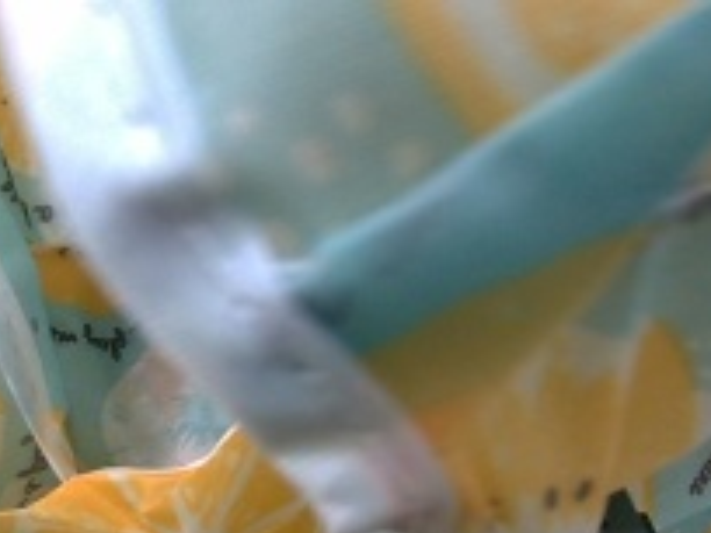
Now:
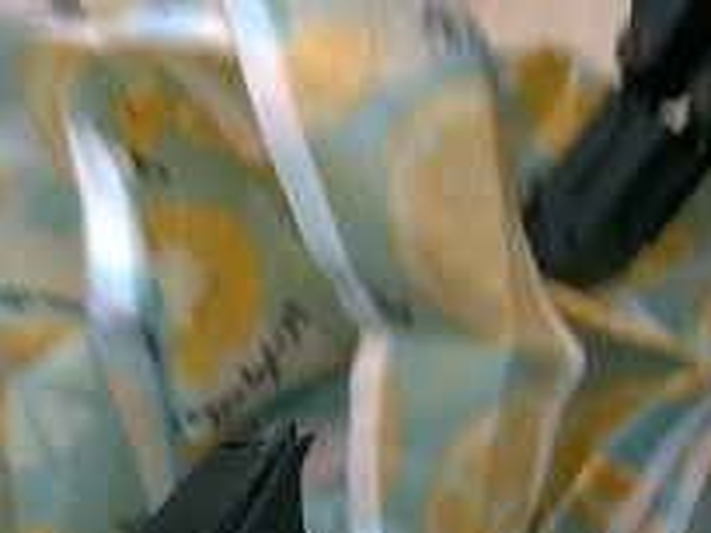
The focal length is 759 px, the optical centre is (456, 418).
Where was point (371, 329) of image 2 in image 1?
moved
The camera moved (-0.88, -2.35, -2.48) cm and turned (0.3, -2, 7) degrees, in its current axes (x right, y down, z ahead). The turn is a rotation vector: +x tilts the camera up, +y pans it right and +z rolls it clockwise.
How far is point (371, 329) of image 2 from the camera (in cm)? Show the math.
Same point in image 1: it moved, so can't triangulate
Estimated depth ≈ 13.8 cm
